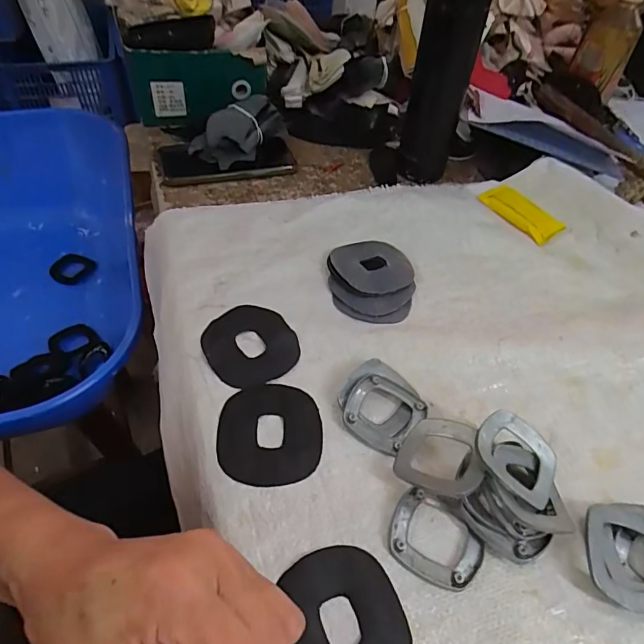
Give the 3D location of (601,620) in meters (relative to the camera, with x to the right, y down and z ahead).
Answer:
(0.175, 0.187, 0.293)

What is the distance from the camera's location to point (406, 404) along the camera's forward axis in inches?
14.90

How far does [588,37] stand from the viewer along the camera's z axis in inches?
27.37

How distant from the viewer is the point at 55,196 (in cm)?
82.2

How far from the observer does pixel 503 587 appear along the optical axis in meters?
0.30

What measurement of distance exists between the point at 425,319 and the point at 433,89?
1.014ft

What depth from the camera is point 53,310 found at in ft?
2.44

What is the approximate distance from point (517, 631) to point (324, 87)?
689 millimetres

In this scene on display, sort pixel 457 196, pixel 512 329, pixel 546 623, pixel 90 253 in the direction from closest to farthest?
pixel 546 623
pixel 512 329
pixel 457 196
pixel 90 253

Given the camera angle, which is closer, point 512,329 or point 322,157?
point 512,329

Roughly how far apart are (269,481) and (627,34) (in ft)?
2.54

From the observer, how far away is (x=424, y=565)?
0.30 metres

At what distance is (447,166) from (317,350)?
0.37 metres

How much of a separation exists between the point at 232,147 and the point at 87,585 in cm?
49.4

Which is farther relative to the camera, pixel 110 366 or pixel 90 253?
pixel 90 253

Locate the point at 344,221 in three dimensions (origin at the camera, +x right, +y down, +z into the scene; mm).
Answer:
(26, -114, 529)

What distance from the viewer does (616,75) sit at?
0.70 metres

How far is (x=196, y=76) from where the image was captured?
60.1 cm

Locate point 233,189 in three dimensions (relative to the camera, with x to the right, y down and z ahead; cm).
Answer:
(-10.5, -15.7, 55.1)

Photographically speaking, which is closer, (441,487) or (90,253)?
(441,487)

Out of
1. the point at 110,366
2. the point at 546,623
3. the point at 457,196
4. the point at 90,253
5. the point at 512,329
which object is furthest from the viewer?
the point at 90,253

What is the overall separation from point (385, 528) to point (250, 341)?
0.18m

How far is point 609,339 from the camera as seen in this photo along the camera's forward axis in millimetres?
437
